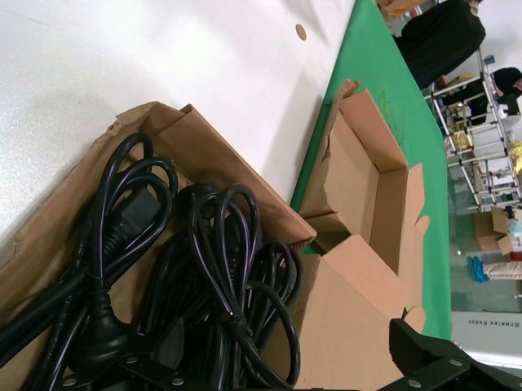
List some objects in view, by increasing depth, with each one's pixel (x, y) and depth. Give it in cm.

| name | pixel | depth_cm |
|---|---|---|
| black power cable | [229, 289] | 19.8 |
| black power cable | [130, 207] | 21.4 |
| brown cardboard box | [198, 152] | 25.2 |
| brown cardboard box | [349, 297] | 34.3 |
| brown cardboard box | [361, 182] | 53.0 |
| metal rack | [474, 162] | 464.6 |
| brown cardboard box | [492, 226] | 471.2 |

